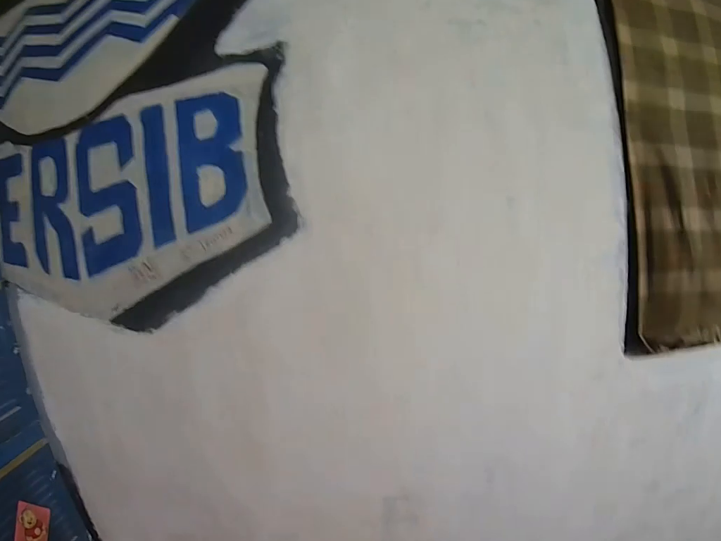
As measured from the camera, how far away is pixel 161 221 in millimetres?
719

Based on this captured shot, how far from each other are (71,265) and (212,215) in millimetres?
365

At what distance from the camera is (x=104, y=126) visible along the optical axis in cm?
71.4

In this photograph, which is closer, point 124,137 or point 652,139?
point 652,139

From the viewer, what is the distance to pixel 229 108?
67.7 centimetres

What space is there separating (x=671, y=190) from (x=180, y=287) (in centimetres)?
90.1

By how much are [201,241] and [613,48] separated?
0.80 m

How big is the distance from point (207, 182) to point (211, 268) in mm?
150

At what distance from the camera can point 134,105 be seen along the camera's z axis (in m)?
0.70

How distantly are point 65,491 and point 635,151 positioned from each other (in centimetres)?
146.0

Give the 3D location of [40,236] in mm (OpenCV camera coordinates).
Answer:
(-706, -88, 767)

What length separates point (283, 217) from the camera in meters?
0.70

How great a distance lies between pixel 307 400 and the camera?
738 mm

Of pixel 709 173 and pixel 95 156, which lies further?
pixel 95 156

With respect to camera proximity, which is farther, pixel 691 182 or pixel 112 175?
pixel 112 175

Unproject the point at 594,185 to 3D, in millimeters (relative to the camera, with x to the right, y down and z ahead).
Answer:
(386, -145, 633)

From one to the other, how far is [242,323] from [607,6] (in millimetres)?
869

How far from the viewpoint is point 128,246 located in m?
0.73

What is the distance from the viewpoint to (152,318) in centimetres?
75.1

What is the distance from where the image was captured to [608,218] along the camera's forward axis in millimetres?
636

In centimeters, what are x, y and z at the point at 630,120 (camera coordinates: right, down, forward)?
(46.0, -26.3, 60.5)
